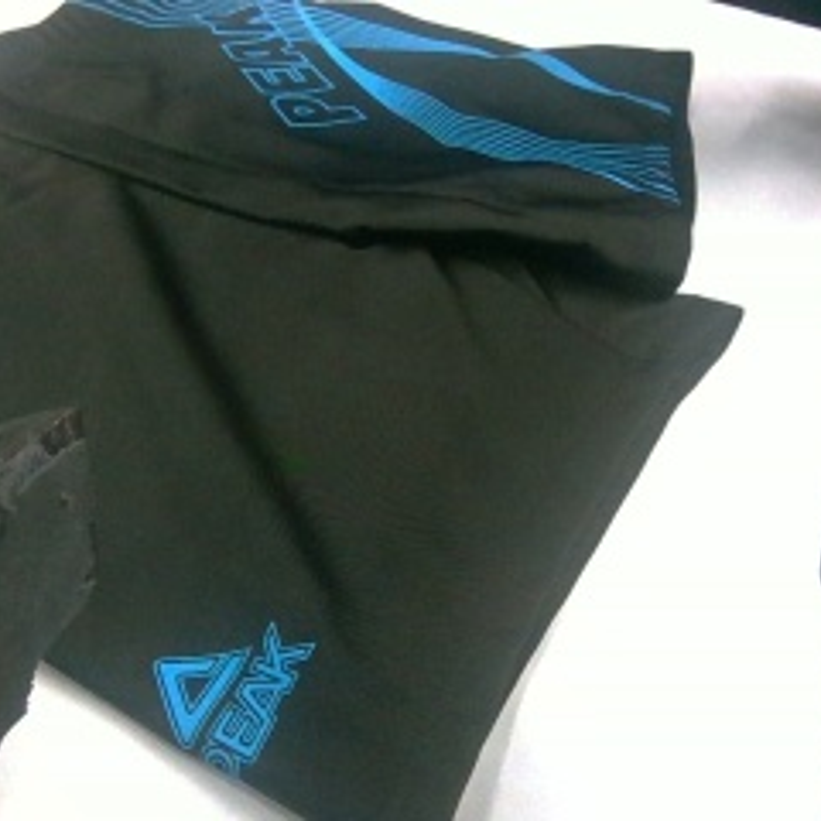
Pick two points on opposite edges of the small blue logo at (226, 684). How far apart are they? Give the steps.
Physical size ≈ 2.6 cm
Edge pixels: (173, 657), (276, 710)
Size in the image = √((276 − 173)² + (710 − 657)²) = 116 px
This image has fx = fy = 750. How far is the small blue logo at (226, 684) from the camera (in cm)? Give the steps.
Distance = focal length × physical size ÷ size in the image = 750 × 2.6 ÷ 116 = 16.8 cm
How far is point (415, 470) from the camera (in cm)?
20.1
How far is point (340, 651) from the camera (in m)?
0.16
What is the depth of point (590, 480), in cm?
20.5
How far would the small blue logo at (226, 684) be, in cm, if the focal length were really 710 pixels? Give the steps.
Distance = focal length × physical size ÷ size in the image = 710 × 2.6 ÷ 116 = 15.9 cm
